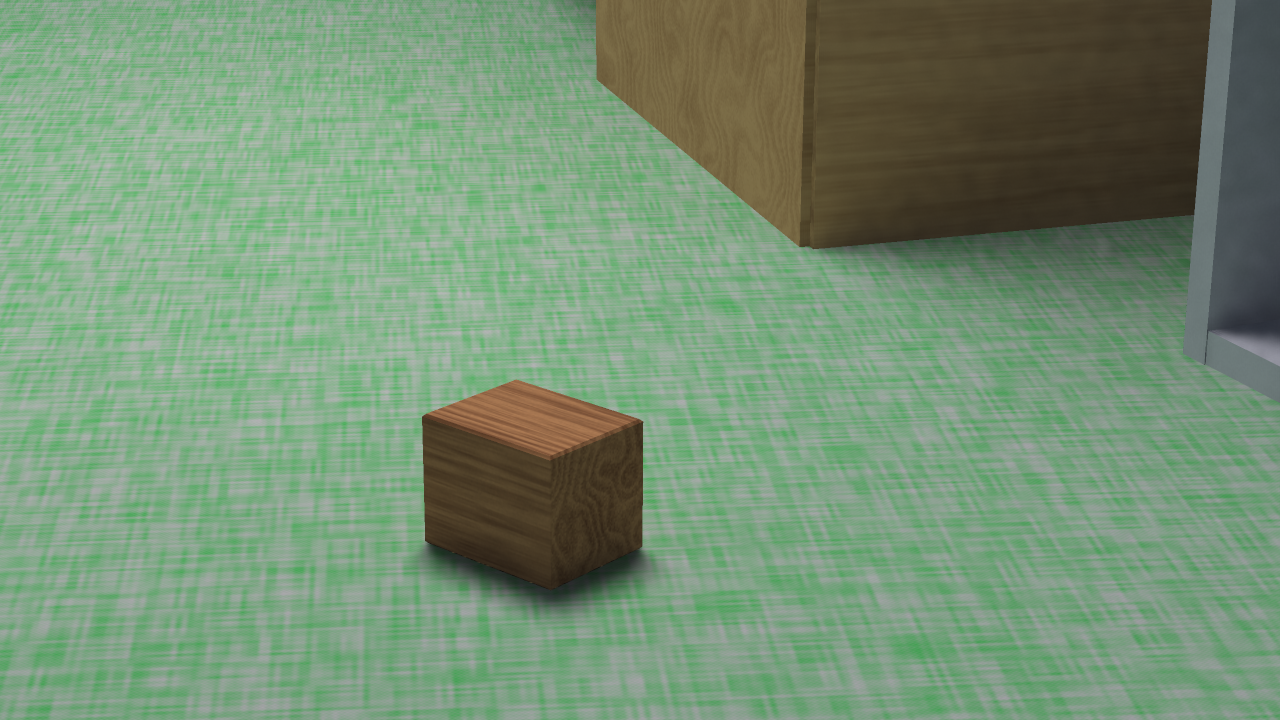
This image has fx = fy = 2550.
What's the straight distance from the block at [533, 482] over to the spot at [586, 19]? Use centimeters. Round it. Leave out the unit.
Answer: 63
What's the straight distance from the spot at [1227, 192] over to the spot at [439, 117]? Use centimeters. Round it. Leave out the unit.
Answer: 39
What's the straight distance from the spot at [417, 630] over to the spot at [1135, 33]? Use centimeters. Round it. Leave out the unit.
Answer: 40
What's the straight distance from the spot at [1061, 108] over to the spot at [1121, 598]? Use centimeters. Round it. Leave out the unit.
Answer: 31
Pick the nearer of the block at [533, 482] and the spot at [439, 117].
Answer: block at [533, 482]
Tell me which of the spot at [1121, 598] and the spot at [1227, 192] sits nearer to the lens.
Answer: spot at [1121, 598]
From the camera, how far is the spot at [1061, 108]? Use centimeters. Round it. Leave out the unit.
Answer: 88
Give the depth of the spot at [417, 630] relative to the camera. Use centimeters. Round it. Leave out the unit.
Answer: 59
